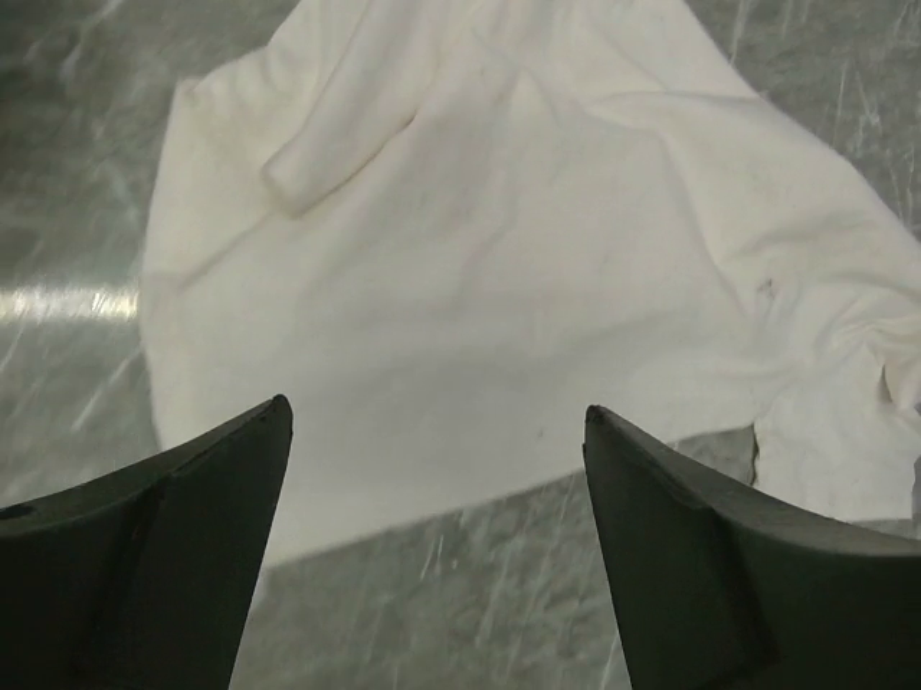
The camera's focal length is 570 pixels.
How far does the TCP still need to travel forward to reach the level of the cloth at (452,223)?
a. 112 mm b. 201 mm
b

